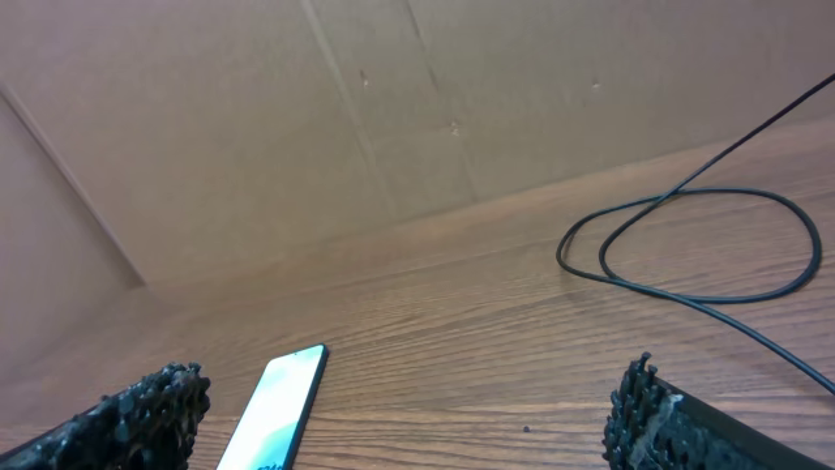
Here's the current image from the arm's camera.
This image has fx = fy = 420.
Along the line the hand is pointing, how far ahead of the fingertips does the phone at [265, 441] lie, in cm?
About 18.4 cm
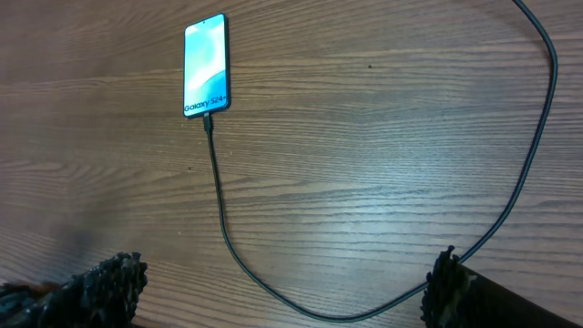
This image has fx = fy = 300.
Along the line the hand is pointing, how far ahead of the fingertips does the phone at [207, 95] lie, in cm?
About 34.8 cm
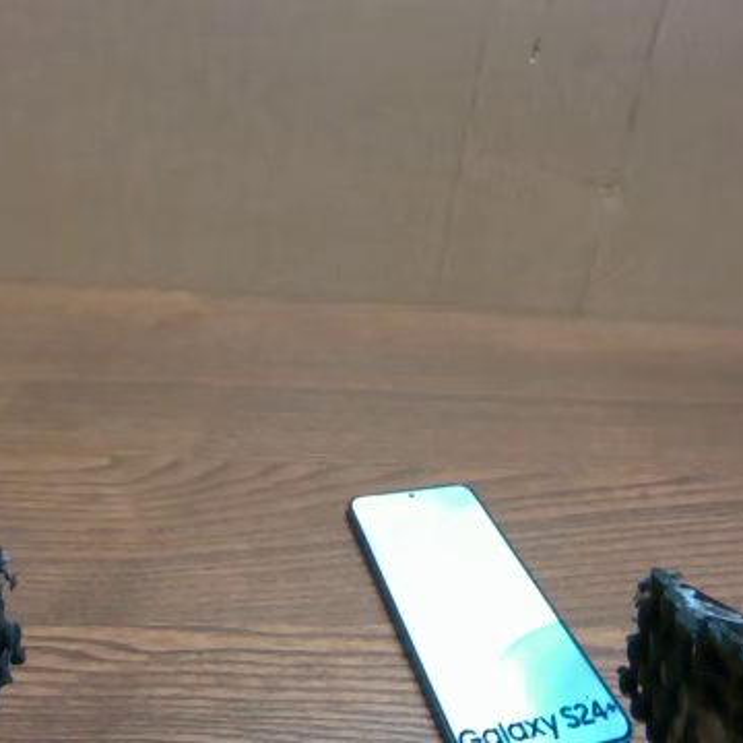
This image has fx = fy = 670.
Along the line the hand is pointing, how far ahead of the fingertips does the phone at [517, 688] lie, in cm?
About 11.9 cm
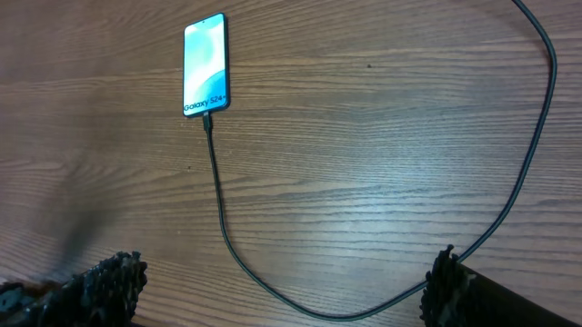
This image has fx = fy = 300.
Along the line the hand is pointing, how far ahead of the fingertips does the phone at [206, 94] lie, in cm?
About 34.8 cm
